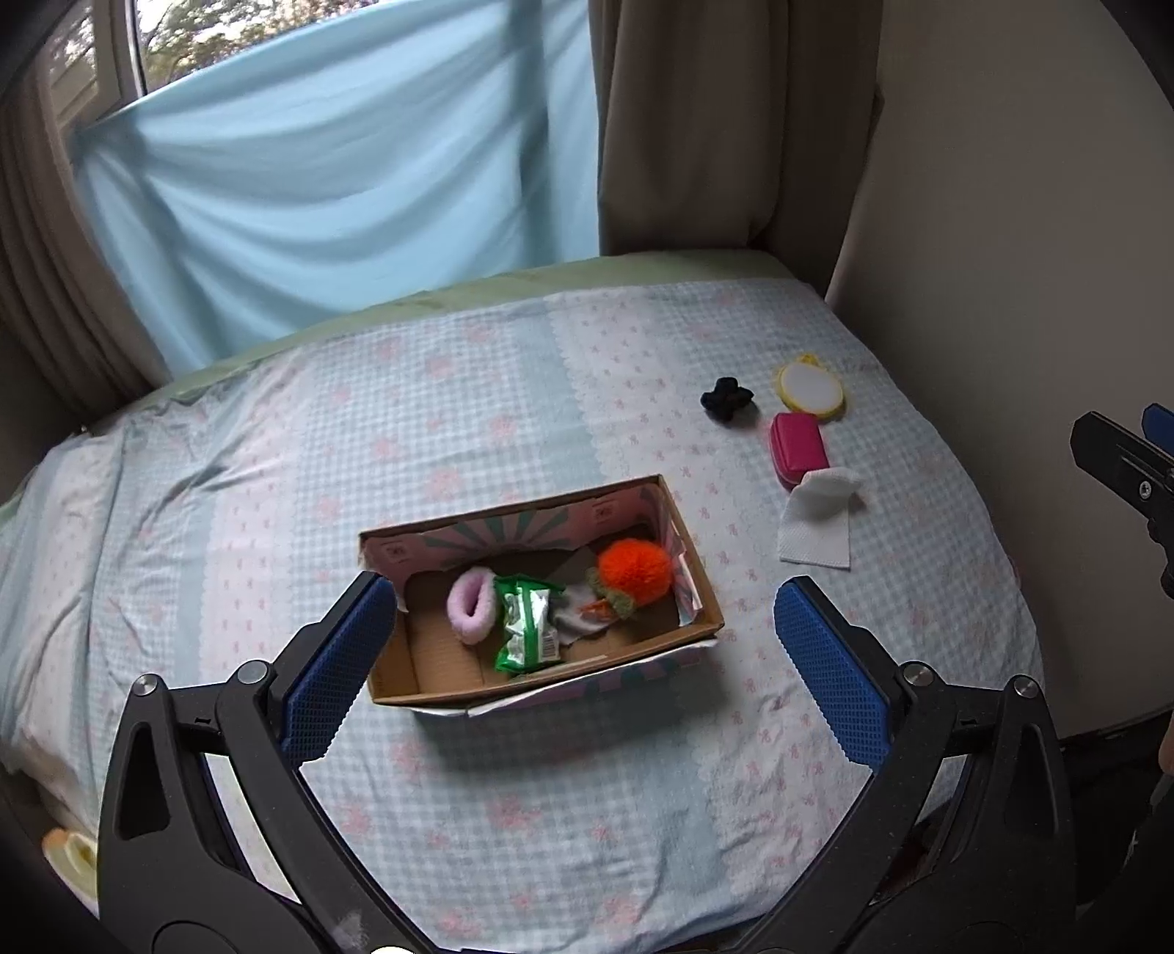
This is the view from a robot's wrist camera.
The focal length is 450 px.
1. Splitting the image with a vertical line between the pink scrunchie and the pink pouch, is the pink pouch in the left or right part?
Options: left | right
right
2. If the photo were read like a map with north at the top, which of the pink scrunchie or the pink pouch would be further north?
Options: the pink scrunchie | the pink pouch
the pink pouch
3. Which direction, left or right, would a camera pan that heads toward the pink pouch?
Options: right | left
right
